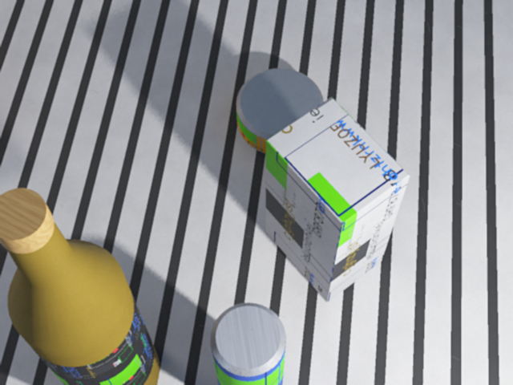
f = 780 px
Please determine how far apart the bottle at (72, 301) and the point at (135, 200) are. [centimeters]
28.7 cm
please estimate depth for the point at (276, 212)
[centimeters]
66.9 cm
What's the distance to the bottle at (72, 301) from the camera position? [centimeters]
46.6 cm
